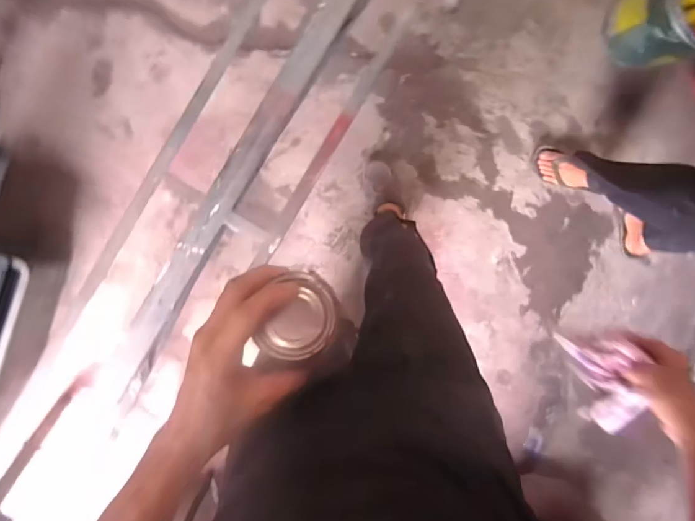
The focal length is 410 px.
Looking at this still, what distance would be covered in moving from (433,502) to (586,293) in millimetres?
1189

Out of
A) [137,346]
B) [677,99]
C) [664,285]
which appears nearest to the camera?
[137,346]

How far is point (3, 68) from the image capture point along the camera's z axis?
1135 millimetres

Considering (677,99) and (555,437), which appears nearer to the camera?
(677,99)

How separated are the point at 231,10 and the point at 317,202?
60.0cm

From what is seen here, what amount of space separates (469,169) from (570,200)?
1.132ft

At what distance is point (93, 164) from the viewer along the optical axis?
1.19 metres

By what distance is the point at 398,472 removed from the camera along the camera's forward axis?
39.7 centimetres

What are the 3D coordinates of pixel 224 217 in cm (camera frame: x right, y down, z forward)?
(-22.5, -8.2, 77.3)

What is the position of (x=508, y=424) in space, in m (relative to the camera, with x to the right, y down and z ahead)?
(0.531, 0.531, 1.368)

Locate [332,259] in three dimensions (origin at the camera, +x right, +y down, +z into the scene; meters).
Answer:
(-0.042, -0.006, 1.260)

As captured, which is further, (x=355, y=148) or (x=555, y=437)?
(x=555, y=437)

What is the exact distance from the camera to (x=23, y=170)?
115.8 cm

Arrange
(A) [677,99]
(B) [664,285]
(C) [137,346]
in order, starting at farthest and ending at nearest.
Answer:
(B) [664,285] > (A) [677,99] > (C) [137,346]

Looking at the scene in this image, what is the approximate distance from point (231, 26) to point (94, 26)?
0.38 metres

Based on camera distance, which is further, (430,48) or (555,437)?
(555,437)

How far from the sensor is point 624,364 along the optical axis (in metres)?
0.55

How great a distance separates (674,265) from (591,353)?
3.260 ft

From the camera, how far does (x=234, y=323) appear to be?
1.070ft

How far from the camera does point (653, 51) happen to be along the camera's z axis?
44.13 inches

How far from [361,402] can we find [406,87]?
102.9 centimetres

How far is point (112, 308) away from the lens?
1.29 m

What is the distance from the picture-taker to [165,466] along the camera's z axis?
0.35 m
